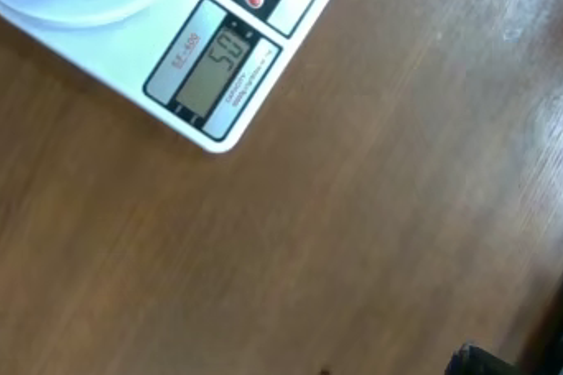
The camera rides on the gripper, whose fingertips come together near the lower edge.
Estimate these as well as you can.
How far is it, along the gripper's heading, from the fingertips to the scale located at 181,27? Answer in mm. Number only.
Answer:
243
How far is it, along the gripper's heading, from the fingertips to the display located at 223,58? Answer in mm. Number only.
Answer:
239
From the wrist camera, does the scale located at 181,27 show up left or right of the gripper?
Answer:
left
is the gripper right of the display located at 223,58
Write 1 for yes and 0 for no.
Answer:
0
